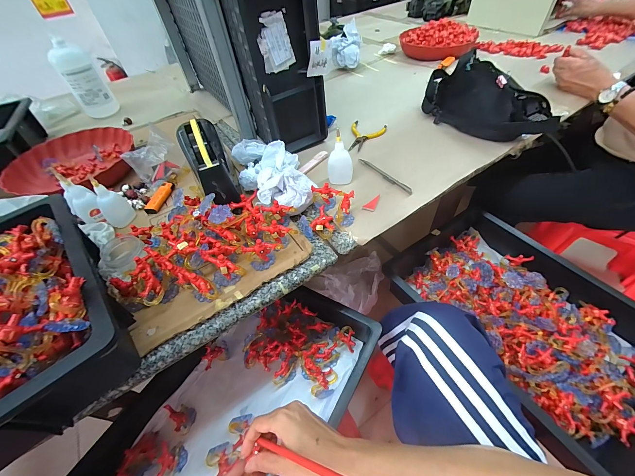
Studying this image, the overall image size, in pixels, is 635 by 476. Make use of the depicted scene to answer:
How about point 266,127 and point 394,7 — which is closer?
point 266,127

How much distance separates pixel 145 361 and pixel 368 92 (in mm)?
822

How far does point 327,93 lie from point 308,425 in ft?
2.656

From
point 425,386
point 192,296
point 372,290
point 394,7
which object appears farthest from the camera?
point 394,7

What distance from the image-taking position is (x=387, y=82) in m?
0.824

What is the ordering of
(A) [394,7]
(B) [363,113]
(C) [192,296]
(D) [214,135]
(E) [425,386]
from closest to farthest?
(E) [425,386] → (C) [192,296] → (D) [214,135] → (B) [363,113] → (A) [394,7]

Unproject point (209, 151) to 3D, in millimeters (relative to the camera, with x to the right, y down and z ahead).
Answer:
(-191, -152, 480)

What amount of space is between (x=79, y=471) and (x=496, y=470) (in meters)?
0.582

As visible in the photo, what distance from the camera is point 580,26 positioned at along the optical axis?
1.024m

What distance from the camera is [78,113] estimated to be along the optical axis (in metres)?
0.982

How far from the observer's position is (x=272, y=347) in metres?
0.533

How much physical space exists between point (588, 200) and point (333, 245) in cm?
68.8

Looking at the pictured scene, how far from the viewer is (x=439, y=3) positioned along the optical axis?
124.6 cm

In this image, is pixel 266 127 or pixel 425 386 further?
pixel 266 127

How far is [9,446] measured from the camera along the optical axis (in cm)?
25.1

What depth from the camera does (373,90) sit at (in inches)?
31.52

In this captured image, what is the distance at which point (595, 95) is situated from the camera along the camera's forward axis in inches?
25.39

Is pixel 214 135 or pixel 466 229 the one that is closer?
pixel 214 135

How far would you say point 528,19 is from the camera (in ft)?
3.348

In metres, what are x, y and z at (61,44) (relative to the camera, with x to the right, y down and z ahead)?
(-0.694, -0.523, 0.736)

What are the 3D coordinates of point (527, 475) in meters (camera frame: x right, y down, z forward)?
(0.186, 0.210, 0.240)

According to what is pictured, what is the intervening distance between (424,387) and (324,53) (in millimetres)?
550

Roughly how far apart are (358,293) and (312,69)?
2.767 ft
